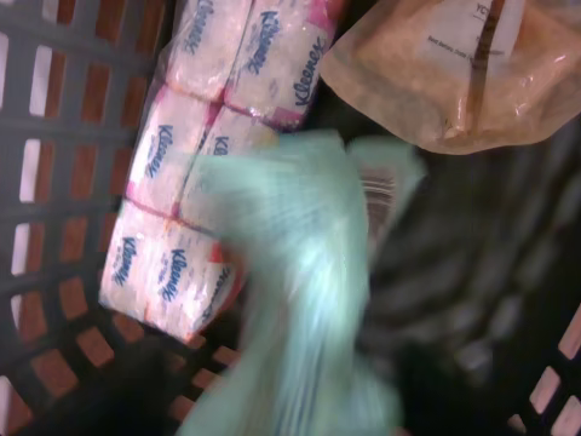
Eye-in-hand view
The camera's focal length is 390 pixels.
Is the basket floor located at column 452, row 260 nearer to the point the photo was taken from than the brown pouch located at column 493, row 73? No
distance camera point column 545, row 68 14.4cm
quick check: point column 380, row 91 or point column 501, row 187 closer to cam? Point column 380, row 91
